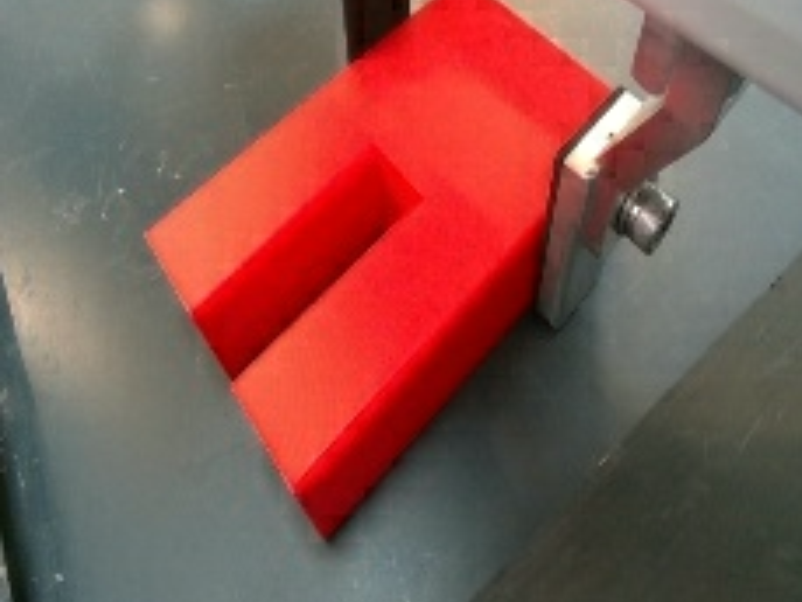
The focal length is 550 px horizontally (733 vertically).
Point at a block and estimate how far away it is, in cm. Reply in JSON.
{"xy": [471, 99], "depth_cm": 14.2}
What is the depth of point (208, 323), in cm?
12.2
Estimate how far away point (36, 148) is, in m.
0.171
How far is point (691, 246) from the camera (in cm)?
14.0
